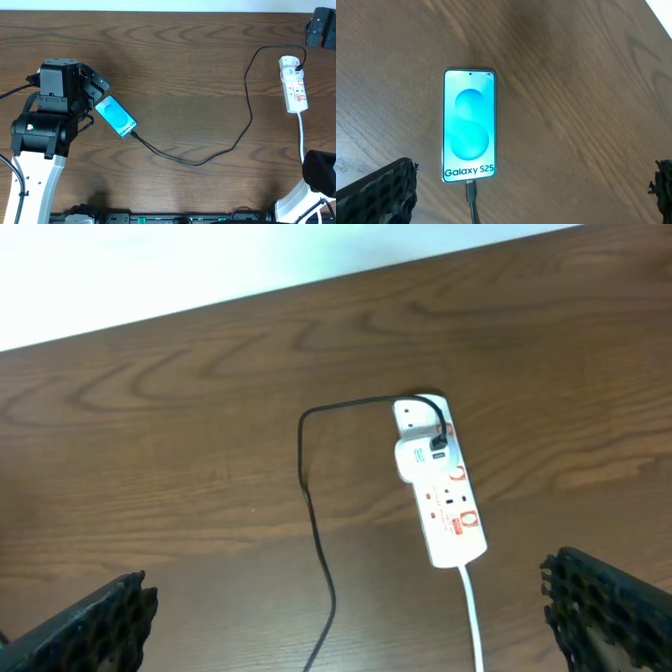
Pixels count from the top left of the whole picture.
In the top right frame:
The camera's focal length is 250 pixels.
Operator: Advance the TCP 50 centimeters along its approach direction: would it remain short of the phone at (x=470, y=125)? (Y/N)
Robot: N.
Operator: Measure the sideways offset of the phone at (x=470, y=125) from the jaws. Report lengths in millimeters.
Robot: left 87
